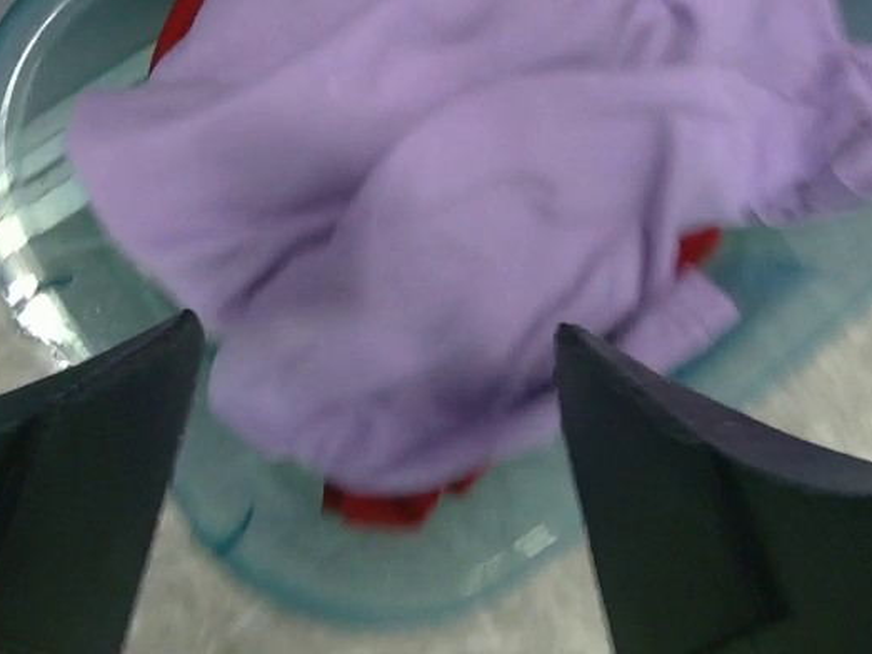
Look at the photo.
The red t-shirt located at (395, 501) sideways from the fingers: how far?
right: 0.004 metres

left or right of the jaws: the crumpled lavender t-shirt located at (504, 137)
right

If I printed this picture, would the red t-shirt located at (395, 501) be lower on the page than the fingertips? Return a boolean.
true

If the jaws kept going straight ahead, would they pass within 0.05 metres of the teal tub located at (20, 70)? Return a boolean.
false

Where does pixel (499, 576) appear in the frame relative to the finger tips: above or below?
below

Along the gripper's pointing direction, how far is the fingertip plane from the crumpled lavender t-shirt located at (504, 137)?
approximately 0.084 metres

